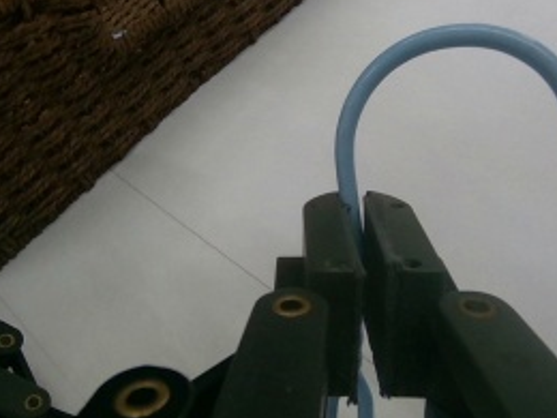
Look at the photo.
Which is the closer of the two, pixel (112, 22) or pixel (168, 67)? Pixel (112, 22)
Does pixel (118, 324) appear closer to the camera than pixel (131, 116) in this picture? Yes
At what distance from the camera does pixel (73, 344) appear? Around 9.2 inches
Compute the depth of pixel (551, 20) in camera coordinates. Around 11.1 inches
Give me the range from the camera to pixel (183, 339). Around 8.7 inches
